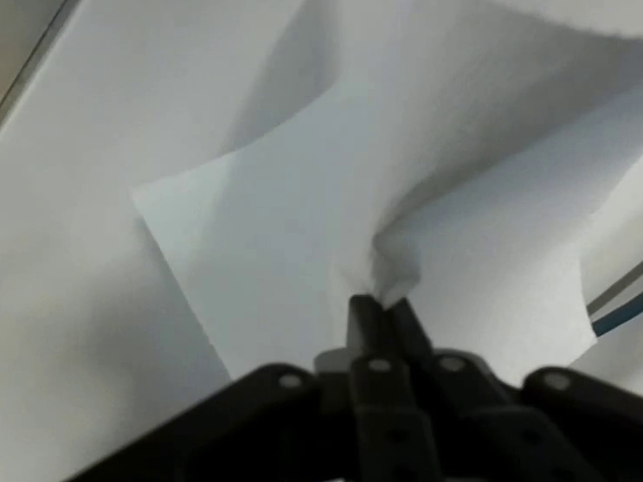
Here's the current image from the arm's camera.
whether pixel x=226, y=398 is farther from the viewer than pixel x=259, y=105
nope
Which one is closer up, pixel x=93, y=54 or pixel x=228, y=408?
pixel x=228, y=408
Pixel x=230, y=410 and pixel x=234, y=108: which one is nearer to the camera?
pixel x=230, y=410
